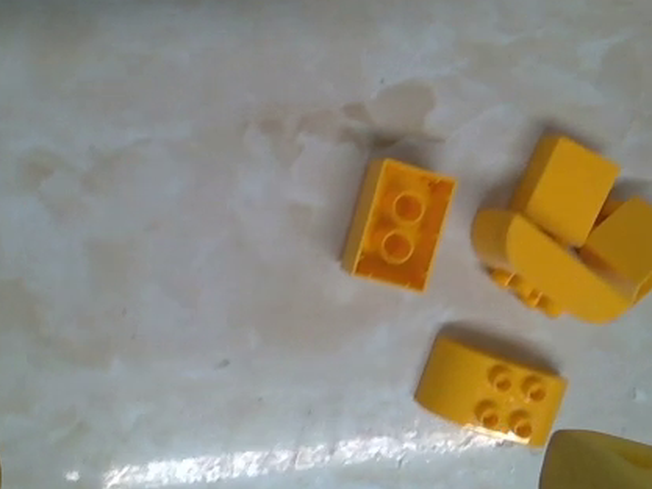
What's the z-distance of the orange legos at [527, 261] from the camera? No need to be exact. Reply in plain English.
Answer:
25 cm from the camera.
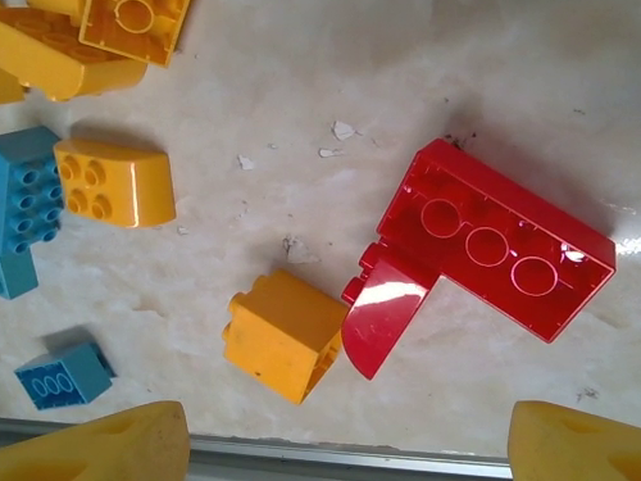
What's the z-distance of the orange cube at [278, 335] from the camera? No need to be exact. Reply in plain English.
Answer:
19 cm from the camera.
